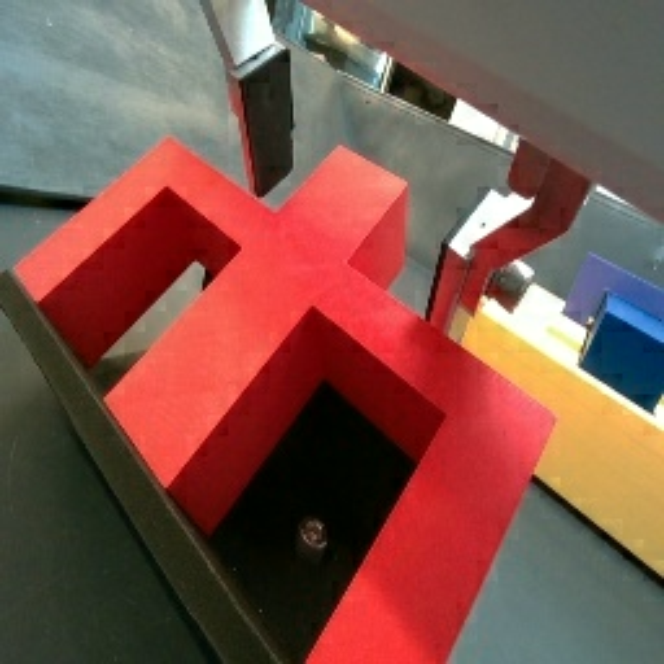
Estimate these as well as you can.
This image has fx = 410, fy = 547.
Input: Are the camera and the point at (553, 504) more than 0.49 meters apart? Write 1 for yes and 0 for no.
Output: 0
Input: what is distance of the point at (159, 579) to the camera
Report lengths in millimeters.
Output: 112
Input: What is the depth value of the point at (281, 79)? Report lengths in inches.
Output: 5.7
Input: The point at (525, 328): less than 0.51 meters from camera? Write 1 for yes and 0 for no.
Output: 1
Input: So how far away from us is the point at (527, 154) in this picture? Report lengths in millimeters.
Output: 92
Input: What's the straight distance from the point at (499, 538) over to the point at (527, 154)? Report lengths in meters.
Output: 0.064
